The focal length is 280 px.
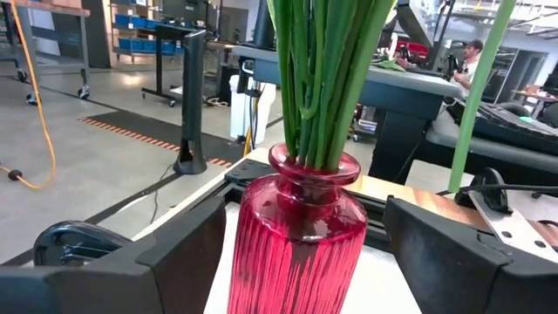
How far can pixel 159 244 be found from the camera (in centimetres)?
6.7

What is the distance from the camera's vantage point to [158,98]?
3.705m

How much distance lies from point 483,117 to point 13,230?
1.867 metres

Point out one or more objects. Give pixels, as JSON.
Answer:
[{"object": "ribbed red glass vase", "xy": [296, 235]}]

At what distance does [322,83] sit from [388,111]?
491 mm

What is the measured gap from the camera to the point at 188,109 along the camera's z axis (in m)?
1.960

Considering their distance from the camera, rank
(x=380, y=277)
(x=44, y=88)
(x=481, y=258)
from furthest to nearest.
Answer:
1. (x=44, y=88)
2. (x=380, y=277)
3. (x=481, y=258)

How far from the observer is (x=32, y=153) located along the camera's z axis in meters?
1.989

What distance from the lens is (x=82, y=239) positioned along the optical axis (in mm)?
185

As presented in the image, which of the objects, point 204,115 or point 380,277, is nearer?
point 380,277

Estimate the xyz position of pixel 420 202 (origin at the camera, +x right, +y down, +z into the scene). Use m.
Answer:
(0.190, 0.059, 0.383)

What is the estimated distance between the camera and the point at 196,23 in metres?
3.416

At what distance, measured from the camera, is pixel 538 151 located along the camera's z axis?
18.47 inches

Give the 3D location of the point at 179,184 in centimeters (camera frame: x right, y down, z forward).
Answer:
(-69.6, 16.9, 191.7)

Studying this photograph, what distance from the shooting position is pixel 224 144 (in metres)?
2.700

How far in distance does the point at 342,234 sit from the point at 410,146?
487 millimetres

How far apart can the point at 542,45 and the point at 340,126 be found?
5.746m

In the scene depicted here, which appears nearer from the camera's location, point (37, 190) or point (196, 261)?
point (196, 261)
